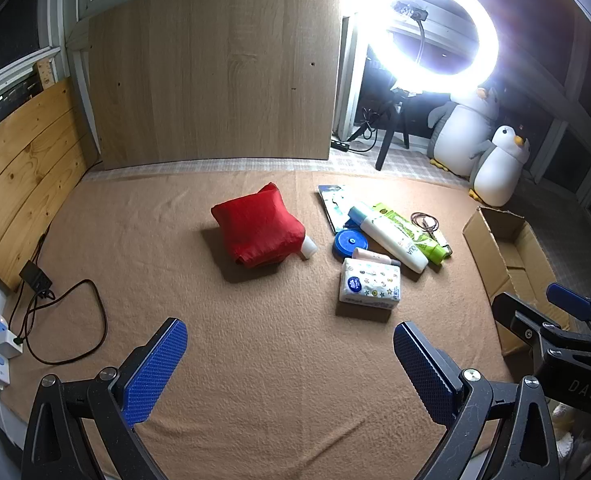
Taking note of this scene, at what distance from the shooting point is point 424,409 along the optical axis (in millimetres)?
212

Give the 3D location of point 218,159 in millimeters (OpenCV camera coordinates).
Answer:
(-167, -175, 508)

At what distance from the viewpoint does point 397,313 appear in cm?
29.9

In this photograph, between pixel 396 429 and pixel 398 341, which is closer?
pixel 398 341

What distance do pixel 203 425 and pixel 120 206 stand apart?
1.341ft

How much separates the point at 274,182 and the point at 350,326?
11.57 inches

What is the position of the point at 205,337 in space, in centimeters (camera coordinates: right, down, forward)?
(-10.5, 11.3, 26.3)

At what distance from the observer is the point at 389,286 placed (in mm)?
291

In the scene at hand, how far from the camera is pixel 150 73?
36.7cm

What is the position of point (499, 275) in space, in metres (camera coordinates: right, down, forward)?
(0.318, 0.052, 0.292)

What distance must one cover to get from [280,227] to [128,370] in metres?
0.269

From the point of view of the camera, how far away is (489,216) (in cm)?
37.3

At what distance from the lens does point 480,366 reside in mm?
242

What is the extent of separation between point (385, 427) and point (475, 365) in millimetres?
158

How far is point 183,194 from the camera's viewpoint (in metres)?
0.423

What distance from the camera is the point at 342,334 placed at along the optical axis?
277mm

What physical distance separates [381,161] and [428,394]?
1.707ft

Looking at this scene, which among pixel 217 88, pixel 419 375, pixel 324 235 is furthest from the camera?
pixel 217 88

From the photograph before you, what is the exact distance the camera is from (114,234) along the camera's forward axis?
351 millimetres

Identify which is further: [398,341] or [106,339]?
[106,339]

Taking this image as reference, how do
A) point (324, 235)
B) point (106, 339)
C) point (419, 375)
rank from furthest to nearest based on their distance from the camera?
point (324, 235) > point (106, 339) > point (419, 375)

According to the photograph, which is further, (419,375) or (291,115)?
(291,115)

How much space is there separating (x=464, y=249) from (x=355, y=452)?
37.4cm
